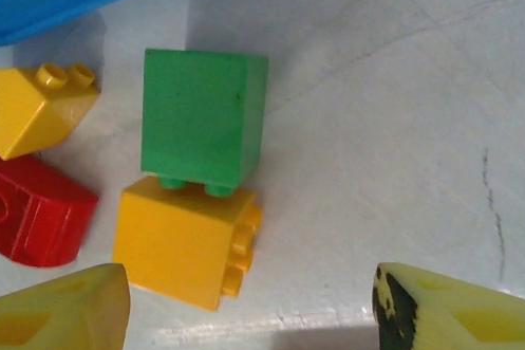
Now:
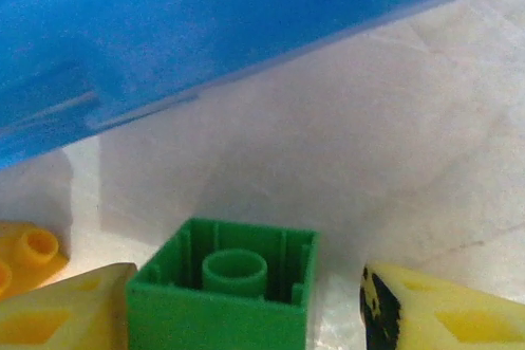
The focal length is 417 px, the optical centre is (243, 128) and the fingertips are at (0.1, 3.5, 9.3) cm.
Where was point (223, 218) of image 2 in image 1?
[207, 49]
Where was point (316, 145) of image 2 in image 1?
out of view
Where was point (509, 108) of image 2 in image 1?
out of view
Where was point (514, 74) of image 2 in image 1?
out of view
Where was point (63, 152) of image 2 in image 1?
[101, 14]
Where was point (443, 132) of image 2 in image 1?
out of view
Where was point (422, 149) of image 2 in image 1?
out of view
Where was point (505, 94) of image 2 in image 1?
out of view
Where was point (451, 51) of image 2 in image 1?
out of view
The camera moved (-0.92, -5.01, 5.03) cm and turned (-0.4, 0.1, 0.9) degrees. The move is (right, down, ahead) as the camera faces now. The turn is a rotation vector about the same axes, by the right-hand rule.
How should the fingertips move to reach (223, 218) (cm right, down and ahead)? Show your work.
Same point in image 1: (207, 49)
Lens distortion: small
With the camera's turn undone = (207, 49) rotated by (0.4, -0.1, -0.9) degrees = (205, 47)
Shift in y = 47 - 218 = -171 px
Pixels from centre = 47 - 128 = -81 px
Depth = (focal length · move down - pixels from centre · move ahead) / shift = (417 · (-5.01) - (-81) · 5.03) / (-171) = (-2089.17 - (-407.43)) / (-171) = -1681.74 / (-171) = 9.8 cm
Right of the camera = (x - centre x) · depth / focal length = (223 - 243) · 9.8 / 417 = -0.5 cm
Down from the camera = (y - centre y) · depth / focal length = (218 - 128) · 9.8 / 417 = 2.1 cm
From the fingertips = (right, down, depth) - fingertips = (-0.5, 2.1, 9.8) - (0.1, 3.5, 9.3) = (-0.6, -1.4, 0.5) cm
Is that point where the fingertips would close? maybe
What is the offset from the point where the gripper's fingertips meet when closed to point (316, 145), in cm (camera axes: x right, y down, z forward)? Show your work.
Same point in image 1: out of view, so can't triangulate
Estimated depth ≈ 9.2 cm
Right of the camera = (x - centre x) · depth / focal length = (316 - 243) · 9.2 / 417 = 1.6 cm
Down from the camera = (y - centre y) · depth / focal length = (145 - 128) · 9.2 / 417 = 0.4 cm
From the fingertips = (right, down, depth) - fingertips = (1.6, 0.4, 9.2) - (0.1, 3.5, 9.3) = (1.5, -3.1, -0.1) cm
Is that point where the fingertips would close? no
